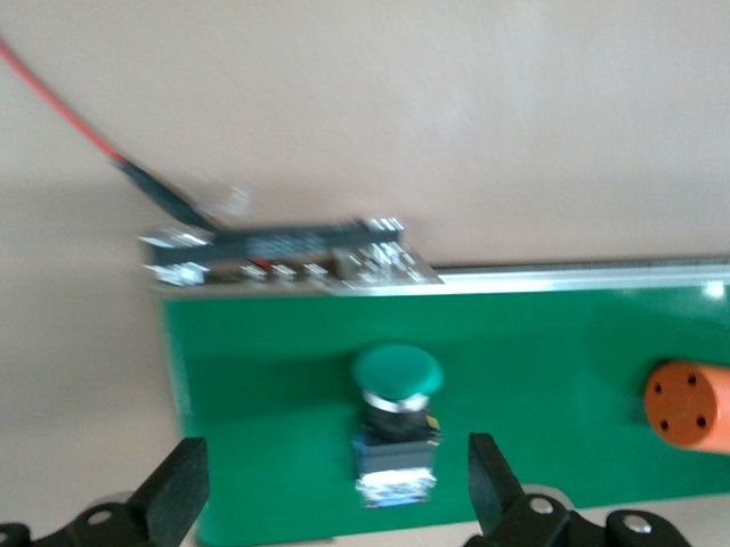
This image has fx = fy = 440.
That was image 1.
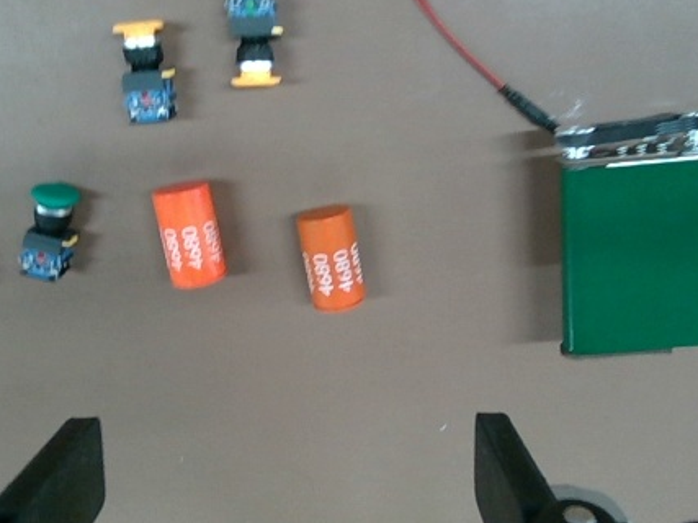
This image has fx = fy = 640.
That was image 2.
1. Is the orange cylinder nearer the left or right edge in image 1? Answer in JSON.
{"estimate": "right"}
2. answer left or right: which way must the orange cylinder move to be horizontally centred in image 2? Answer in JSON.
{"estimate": "right"}
